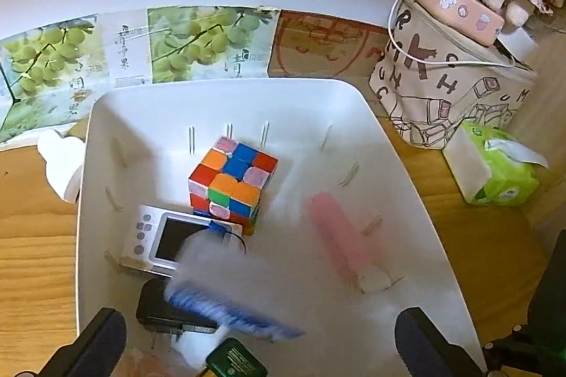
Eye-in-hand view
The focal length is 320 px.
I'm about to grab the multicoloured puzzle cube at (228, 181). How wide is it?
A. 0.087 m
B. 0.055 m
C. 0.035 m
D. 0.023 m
B
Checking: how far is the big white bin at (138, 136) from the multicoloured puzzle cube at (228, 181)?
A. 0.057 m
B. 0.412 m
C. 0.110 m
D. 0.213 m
C
